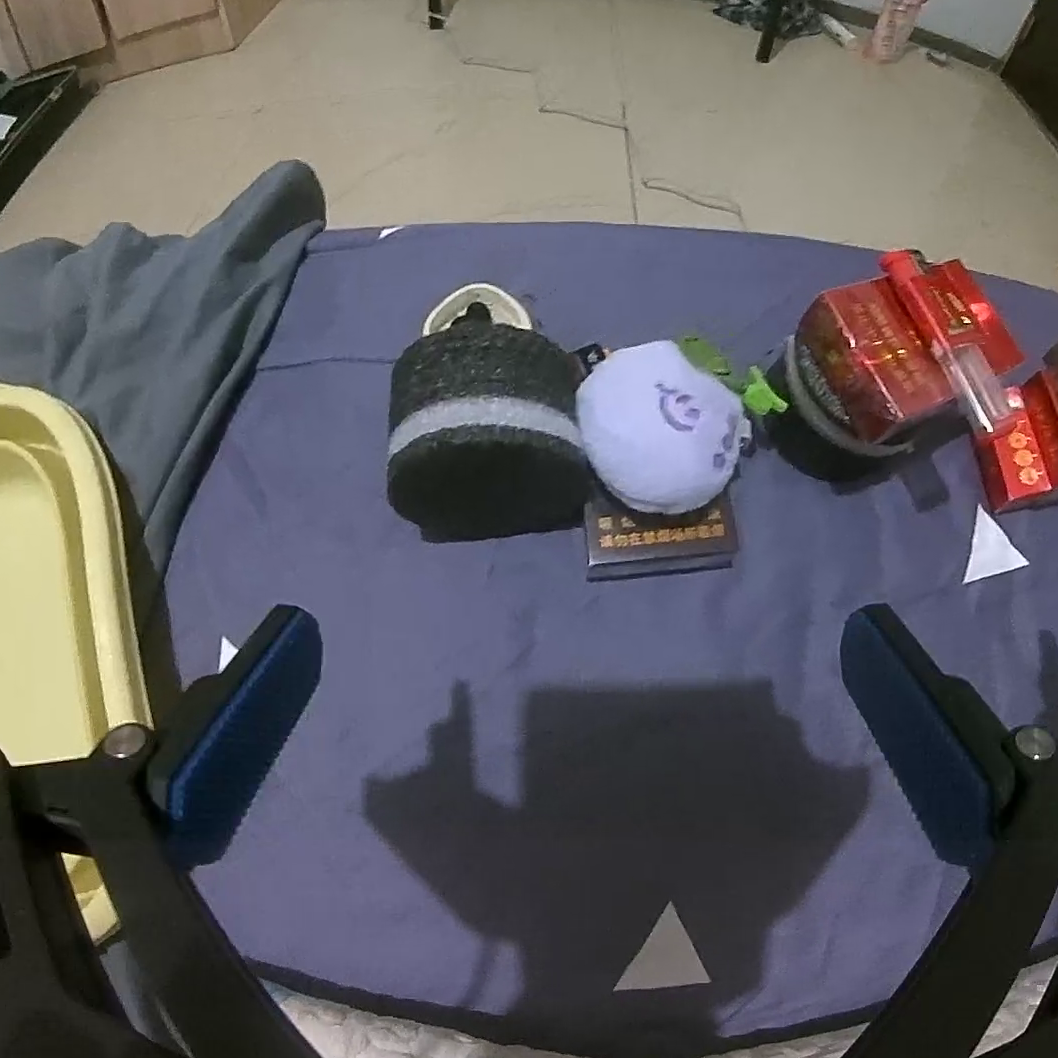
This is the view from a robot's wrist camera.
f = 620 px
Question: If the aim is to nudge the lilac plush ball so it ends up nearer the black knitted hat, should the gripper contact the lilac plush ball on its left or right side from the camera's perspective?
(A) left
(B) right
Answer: B

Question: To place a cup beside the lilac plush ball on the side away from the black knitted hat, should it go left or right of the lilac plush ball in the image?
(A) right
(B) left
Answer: A

